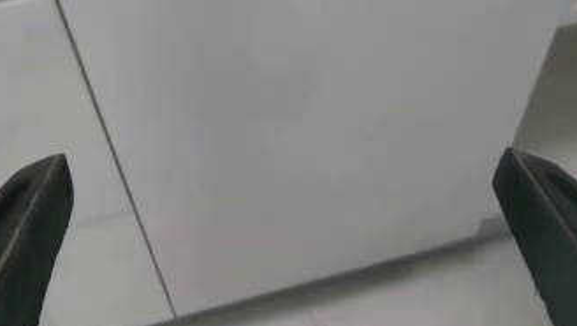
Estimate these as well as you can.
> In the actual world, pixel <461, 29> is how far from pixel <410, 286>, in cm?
roughly 43.1 centimetres
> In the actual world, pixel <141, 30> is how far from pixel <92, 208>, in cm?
roughly 17.6 centimetres
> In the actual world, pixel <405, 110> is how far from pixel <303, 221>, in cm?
roughly 15.5 centimetres
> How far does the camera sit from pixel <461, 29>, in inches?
roughly 18.4 inches
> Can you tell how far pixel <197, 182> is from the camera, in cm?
roughly 49.4 centimetres
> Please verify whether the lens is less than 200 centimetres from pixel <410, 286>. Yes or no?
yes
